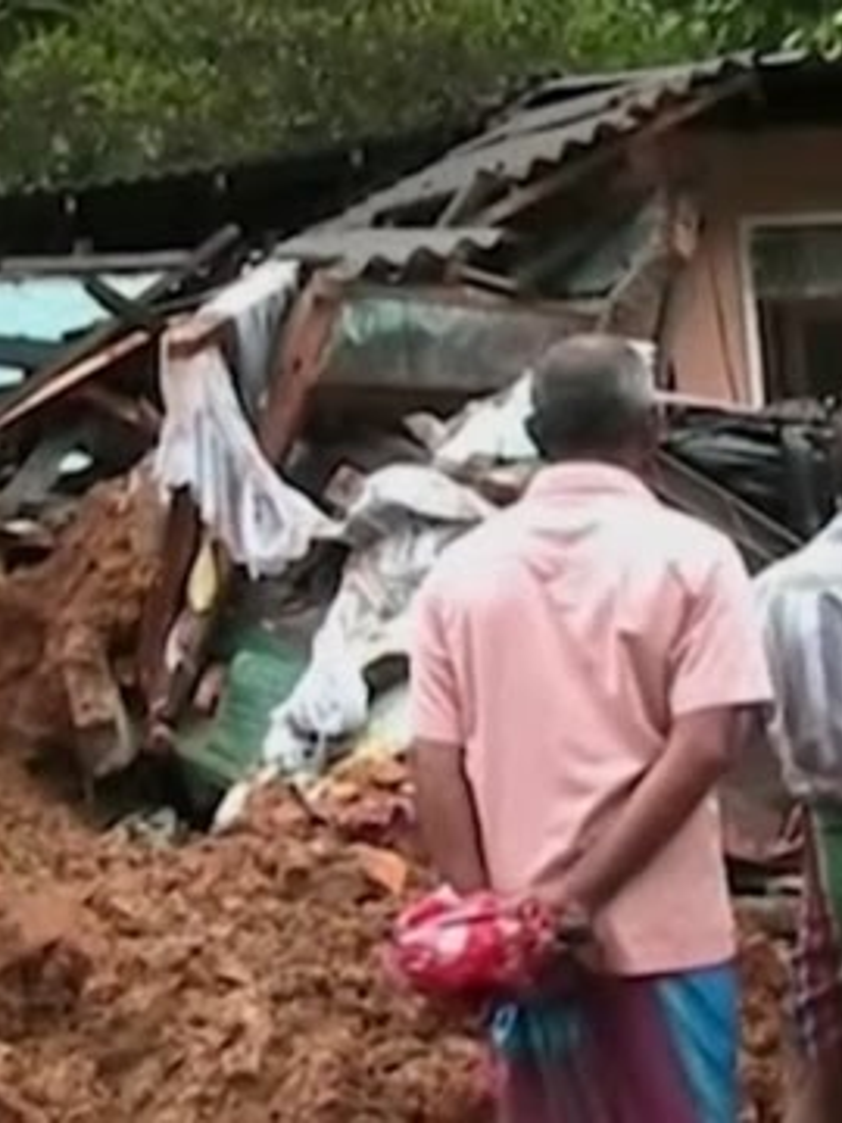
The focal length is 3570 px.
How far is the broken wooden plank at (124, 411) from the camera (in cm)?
1185.2
